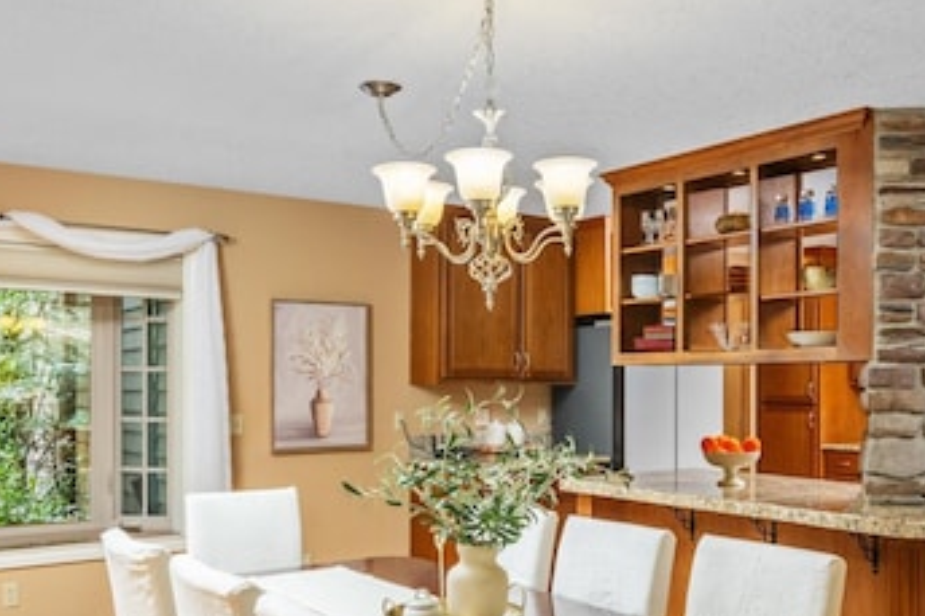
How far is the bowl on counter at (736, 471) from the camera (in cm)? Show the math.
Endpoints: (706, 459), (758, 459)
Real size ~ 21.3 cm
Size in the image = 758 - 706 = 52 px
Focal length ~ 1040 px
Distance from the camera = focal length * real size / size in the image = 1040 * 21.3 / 52 = 426.0 cm
